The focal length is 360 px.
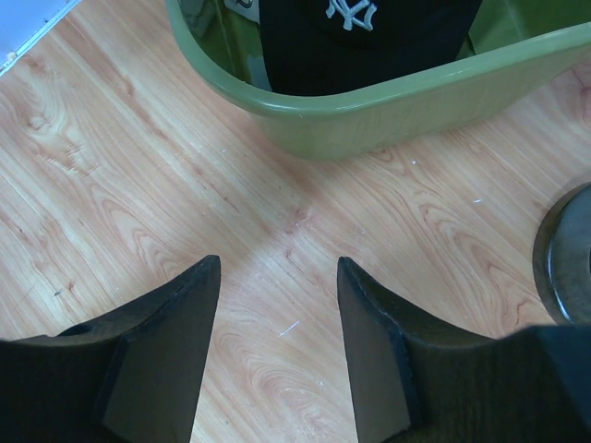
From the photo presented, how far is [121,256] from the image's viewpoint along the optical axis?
1.102 ft

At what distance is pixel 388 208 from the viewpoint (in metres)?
0.32

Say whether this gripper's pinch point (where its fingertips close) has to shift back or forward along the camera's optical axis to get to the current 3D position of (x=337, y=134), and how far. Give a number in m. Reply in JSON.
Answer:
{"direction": "forward", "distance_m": 0.073}

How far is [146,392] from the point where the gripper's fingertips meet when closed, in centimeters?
7.9

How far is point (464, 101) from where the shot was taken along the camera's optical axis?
21.8cm

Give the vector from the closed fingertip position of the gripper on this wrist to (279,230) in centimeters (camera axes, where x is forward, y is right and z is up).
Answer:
(17.8, -0.6, 0.9)

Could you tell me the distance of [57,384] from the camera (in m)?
0.05

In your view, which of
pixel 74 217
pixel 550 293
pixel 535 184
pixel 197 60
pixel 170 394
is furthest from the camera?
pixel 74 217

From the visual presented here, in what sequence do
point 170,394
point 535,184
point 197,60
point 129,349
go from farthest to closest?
point 535,184, point 197,60, point 170,394, point 129,349

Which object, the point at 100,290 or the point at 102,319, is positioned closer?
the point at 102,319

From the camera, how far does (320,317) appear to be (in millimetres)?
316

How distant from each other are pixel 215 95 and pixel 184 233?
0.447 feet

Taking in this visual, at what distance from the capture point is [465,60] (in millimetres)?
157

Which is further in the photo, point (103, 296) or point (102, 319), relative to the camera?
point (103, 296)

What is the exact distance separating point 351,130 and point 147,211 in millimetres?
216

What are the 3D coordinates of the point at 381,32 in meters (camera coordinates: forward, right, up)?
(0.230, 0.057, 0.120)

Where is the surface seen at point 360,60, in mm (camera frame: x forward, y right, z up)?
(252, 48, 112)

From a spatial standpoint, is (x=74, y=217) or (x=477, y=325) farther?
(x=74, y=217)

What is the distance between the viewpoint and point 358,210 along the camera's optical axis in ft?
1.06

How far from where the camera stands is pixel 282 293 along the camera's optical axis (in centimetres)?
32.1

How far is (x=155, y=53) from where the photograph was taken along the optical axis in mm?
355

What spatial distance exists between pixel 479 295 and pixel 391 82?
0.23 meters

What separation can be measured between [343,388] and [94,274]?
250mm

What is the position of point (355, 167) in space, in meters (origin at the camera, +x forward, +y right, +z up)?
(0.328, 0.058, 0.047)

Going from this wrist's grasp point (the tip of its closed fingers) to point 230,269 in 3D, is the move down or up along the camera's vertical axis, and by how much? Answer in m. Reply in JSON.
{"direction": "down", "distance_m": 0.026}

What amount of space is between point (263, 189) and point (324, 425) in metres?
0.21

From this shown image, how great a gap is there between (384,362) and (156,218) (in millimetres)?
301
